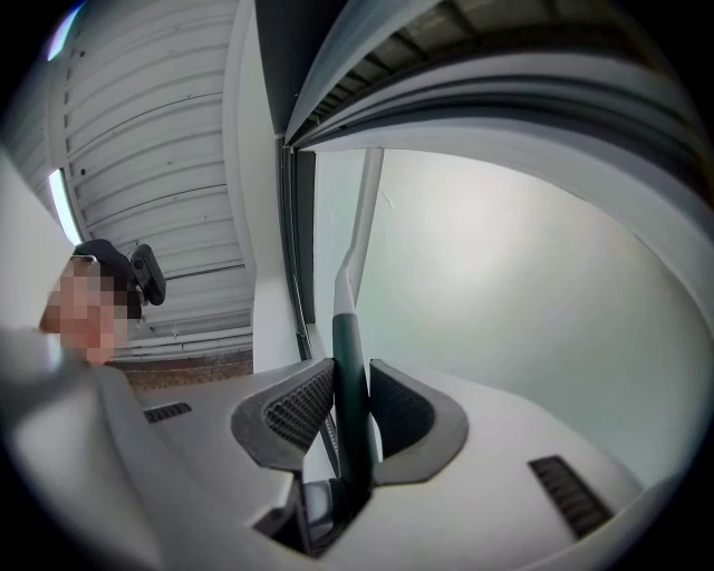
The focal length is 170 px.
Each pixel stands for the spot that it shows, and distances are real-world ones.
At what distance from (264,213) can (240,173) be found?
329 millimetres

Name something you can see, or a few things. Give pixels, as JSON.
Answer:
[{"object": "pale glass", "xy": [513, 290]}]

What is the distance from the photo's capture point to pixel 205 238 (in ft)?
3.99

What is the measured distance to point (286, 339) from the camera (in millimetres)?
861

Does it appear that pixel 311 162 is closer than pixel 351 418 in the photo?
No

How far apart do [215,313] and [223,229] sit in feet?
3.71

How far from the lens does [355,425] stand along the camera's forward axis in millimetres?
79

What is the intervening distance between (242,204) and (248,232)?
23.2 cm

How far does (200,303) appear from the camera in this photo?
61.16 inches

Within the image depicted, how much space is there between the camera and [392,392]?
73 mm

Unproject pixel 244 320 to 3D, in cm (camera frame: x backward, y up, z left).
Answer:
(-195.3, -52.9, 143.9)

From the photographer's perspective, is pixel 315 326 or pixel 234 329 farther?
pixel 234 329

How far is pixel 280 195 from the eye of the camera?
0.43 m

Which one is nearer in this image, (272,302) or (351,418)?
(351,418)

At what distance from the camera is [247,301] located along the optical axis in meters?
1.81

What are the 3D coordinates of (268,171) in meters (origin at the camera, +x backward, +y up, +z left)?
(-0.931, 0.726, 0.572)

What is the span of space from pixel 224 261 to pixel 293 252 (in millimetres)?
1403

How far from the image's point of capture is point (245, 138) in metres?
0.75
